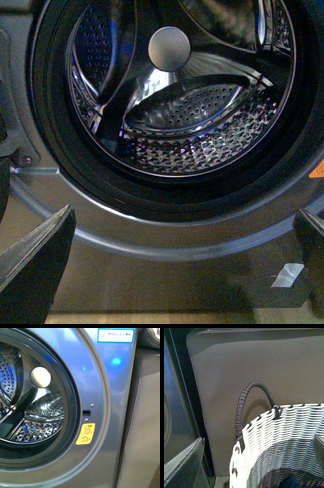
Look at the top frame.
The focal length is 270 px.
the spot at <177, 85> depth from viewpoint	30.9 inches
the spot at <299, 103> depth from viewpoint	14.3 inches
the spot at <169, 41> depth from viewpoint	27.7 inches
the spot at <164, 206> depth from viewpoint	17.0 inches
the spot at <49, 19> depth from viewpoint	10.5 inches
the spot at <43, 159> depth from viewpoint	14.0 inches
